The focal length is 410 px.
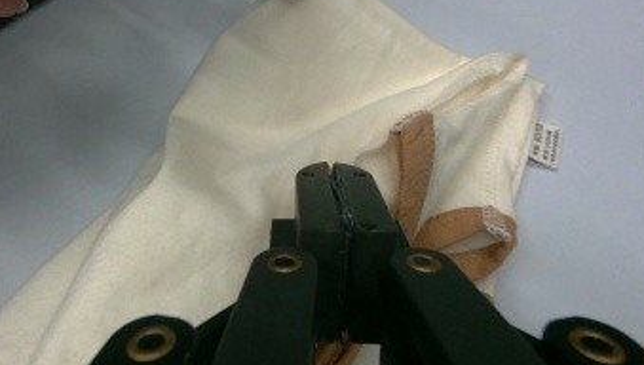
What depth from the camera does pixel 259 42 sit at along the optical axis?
0.516 ft

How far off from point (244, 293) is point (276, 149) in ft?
0.291

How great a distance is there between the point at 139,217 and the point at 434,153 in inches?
3.64

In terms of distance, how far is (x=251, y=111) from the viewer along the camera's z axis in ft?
0.511

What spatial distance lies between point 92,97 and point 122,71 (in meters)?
0.019

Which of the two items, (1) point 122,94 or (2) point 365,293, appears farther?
(1) point 122,94

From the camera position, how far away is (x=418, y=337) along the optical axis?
0.063m

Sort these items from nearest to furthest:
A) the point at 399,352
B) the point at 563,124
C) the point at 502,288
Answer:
the point at 399,352, the point at 502,288, the point at 563,124

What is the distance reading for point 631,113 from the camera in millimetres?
171

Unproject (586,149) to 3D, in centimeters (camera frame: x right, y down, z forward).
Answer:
(10.0, -1.3, 16.3)

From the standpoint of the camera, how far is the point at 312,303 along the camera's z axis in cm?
6.3

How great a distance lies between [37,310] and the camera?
0.127 meters

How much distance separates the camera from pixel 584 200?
0.154m

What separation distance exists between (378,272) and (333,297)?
11mm

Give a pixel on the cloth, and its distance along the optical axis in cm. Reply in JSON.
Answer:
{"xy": [293, 116], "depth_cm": 16.1}

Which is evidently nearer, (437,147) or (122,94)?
(437,147)

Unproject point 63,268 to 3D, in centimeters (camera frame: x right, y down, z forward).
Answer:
(-8.9, 3.0, 13.5)

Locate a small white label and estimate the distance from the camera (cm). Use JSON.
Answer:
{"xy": [546, 147], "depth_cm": 16.3}

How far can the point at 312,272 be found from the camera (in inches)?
2.79
